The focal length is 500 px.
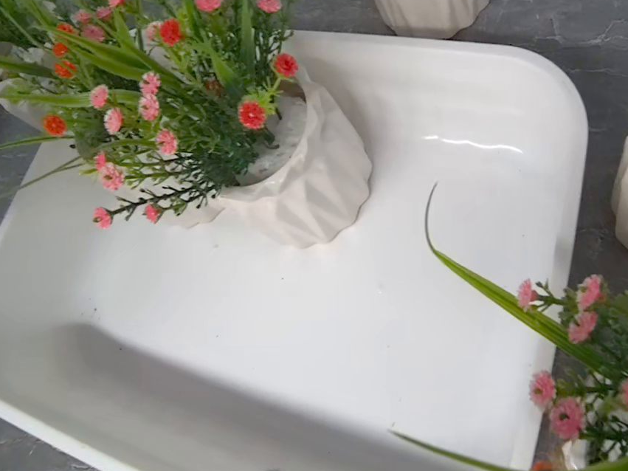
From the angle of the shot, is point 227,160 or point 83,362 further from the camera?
point 83,362

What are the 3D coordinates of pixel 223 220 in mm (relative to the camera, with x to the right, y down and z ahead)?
(-61, -11, 383)

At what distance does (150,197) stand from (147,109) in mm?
46

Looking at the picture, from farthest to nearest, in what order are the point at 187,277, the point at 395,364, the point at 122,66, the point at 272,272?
the point at 187,277 > the point at 272,272 > the point at 395,364 > the point at 122,66

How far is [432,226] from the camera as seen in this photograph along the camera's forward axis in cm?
31.0

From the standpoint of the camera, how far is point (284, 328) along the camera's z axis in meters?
0.332

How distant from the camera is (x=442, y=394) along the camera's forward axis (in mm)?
275

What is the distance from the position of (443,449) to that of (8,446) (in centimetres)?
31.8

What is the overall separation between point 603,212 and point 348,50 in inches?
6.92

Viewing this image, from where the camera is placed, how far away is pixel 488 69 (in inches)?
10.02

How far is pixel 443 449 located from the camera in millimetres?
264

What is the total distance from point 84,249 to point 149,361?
0.329ft

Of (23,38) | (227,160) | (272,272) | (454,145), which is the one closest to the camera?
(227,160)

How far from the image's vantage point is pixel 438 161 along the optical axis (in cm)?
32.2

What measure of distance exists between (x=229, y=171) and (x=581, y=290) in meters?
0.182

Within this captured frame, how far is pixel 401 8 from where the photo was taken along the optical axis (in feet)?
1.108

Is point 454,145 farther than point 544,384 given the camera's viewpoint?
Yes

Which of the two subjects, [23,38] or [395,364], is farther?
[23,38]

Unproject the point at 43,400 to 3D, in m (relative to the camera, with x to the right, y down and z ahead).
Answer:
(-0.156, 0.092, 0.335)

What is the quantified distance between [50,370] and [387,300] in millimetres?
235

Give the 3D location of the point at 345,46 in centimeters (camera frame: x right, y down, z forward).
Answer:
(2.1, -10.5, 29.5)

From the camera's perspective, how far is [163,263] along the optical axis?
39.4cm

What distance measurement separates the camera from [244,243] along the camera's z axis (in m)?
0.368
